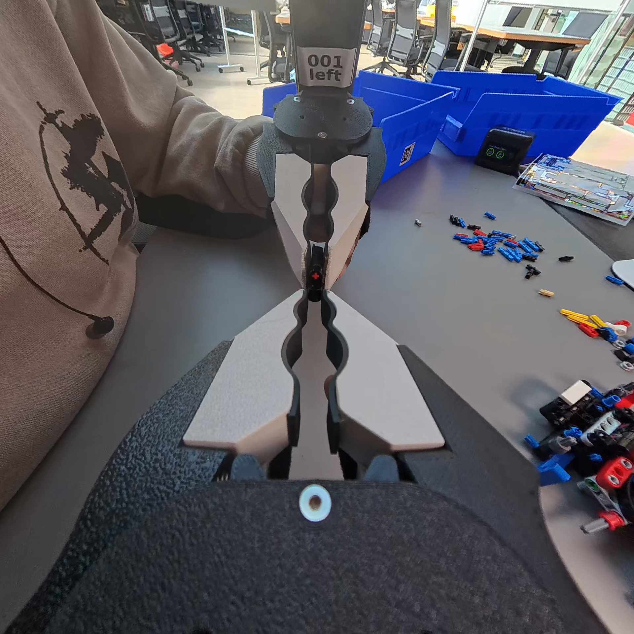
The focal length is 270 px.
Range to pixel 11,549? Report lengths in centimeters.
About 14.2 cm.
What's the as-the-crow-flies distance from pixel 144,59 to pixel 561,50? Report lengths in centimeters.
About 415.4 cm.
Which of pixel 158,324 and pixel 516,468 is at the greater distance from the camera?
Pixel 158,324.
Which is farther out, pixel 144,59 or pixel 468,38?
Pixel 468,38.
